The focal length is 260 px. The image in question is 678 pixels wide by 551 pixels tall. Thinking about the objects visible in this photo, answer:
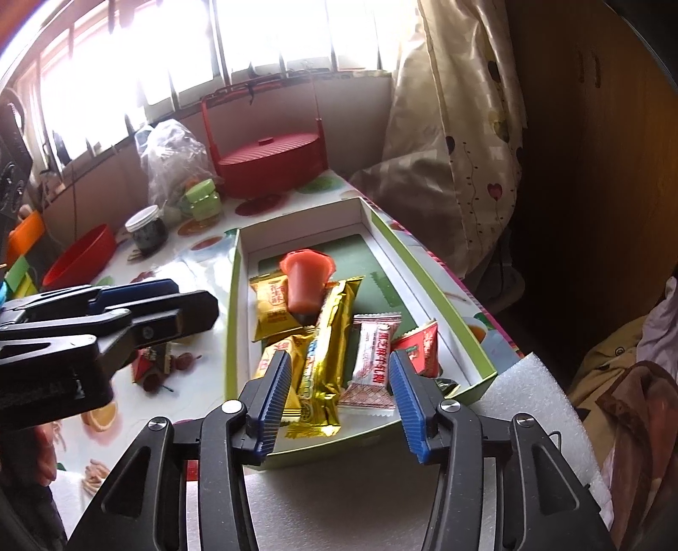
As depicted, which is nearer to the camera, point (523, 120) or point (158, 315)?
point (158, 315)

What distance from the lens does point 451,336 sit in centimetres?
16.0

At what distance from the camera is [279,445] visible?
135 millimetres

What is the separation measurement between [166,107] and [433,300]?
726 mm

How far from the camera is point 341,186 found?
1.361 ft

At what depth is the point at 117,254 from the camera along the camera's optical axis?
389 mm

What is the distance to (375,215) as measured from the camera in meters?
0.251

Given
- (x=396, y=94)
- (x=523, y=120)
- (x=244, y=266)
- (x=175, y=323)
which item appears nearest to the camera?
(x=175, y=323)

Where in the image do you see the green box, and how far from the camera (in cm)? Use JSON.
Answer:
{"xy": [419, 282], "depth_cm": 19.2}

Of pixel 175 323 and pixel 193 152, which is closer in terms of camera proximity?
pixel 175 323

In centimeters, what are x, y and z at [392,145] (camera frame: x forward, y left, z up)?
(62.0, -14.7, 38.6)

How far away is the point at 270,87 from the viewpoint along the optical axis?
1.579ft

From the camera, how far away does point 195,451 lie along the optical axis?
0.207 feet

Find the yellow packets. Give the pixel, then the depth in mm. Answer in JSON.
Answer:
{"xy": [273, 312], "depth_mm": 193}

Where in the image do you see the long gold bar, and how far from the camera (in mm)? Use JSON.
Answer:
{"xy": [324, 365], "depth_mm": 150}

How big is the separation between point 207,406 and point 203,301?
109 millimetres

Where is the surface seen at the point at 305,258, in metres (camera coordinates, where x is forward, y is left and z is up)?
(0.205, 0.026, 0.023)

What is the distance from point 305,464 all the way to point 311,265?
0.145m

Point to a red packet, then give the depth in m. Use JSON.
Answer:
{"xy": [420, 350], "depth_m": 0.151}

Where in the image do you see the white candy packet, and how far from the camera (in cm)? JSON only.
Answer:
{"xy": [371, 369], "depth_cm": 14.8}

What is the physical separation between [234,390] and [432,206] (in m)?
0.549

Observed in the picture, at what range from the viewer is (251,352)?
191mm
